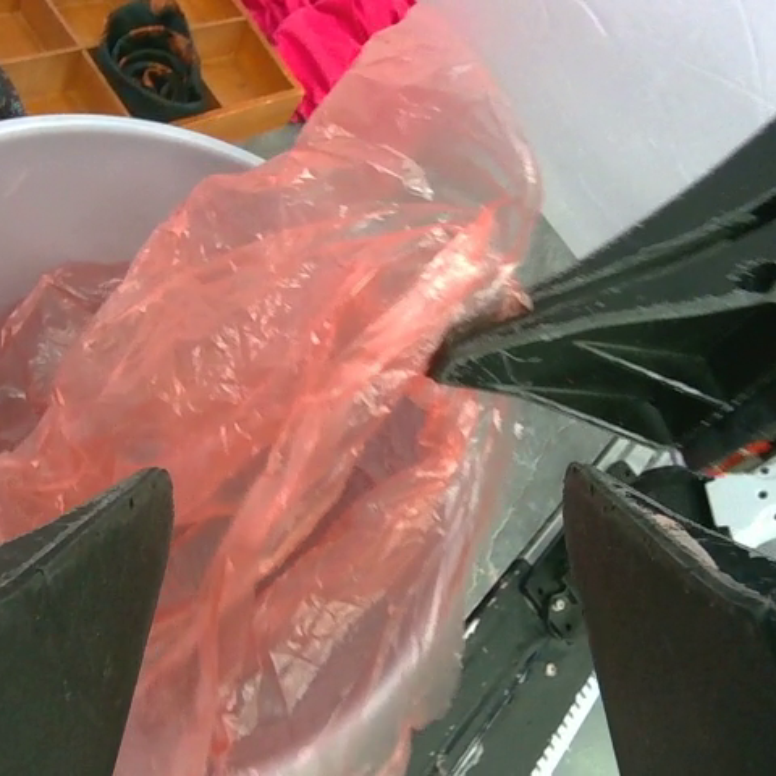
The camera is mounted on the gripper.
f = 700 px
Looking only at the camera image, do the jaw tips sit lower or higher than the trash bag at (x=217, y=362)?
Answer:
lower
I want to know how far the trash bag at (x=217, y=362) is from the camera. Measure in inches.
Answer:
7.6
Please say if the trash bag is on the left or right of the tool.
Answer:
left
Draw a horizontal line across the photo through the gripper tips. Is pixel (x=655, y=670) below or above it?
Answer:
below
